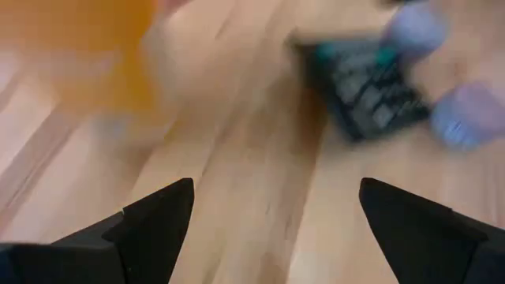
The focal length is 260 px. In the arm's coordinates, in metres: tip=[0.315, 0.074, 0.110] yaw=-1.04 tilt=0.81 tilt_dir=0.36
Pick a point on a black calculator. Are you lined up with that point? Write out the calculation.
Black calculator: pixel (375, 105)
Going straight down, the gripper lands at: (243, 227)
Gap right in the image ≈ 0.127 m
Gap up in the image ≈ 0.116 m
Image right, in the arm's axes = (cos(yaw), sin(yaw)) = (cos(-1.04), sin(-1.04)) = (0.506, -0.862)
Image up, in the arm's axes = (-sin(yaw), cos(yaw)) = (0.862, 0.506)
Move = gap right × image right + gap up × image up = 0.127 × (0.506, -0.862) + 0.116 × (0.862, 0.506) = (0.164, -0.051) m
Target = tip + move = (0.315, 0.074) + (0.164, -0.051) = (0.479, 0.023) m
Distance to move = √(0.164² + (-0.051)²) = 0.172 m
Lined up (within 0.02 m)? 0.172 ≥ 0.02, so no
